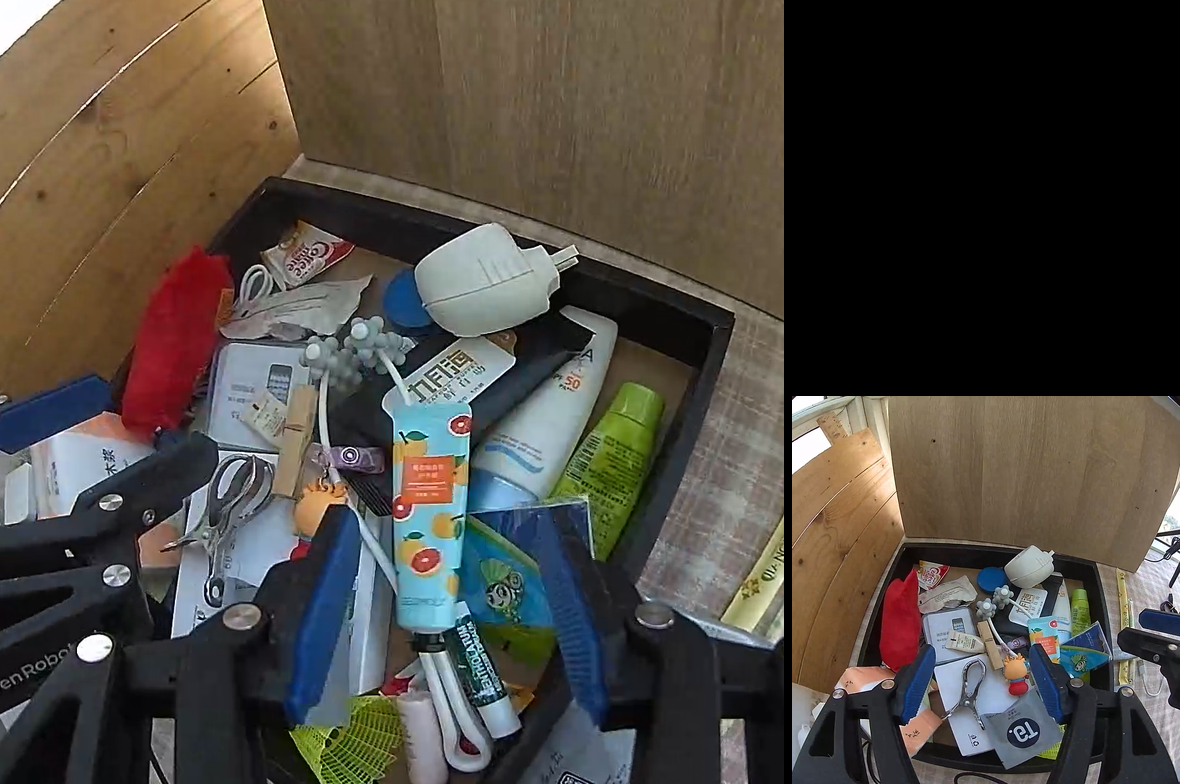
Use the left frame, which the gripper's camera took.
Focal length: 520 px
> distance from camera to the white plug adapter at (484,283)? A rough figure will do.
0.24 meters
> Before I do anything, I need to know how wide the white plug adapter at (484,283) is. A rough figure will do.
0.07 meters
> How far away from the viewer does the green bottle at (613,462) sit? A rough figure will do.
0.25 meters
